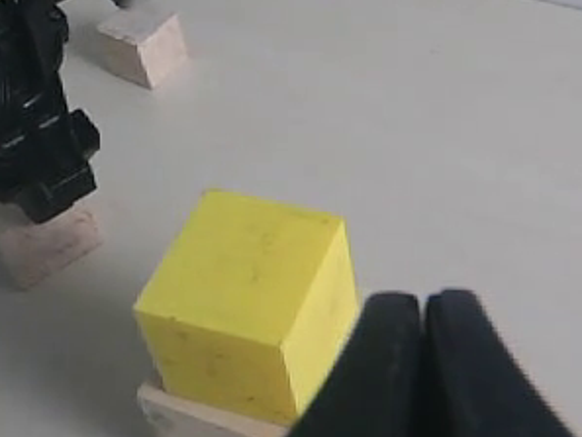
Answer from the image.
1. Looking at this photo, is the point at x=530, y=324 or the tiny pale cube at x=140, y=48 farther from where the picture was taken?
the tiny pale cube at x=140, y=48
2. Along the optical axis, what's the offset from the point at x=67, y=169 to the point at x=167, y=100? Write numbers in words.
seventeen centimetres
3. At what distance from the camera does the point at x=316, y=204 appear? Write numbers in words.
fifty-eight centimetres
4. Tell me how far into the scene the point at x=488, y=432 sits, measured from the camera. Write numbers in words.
nine centimetres
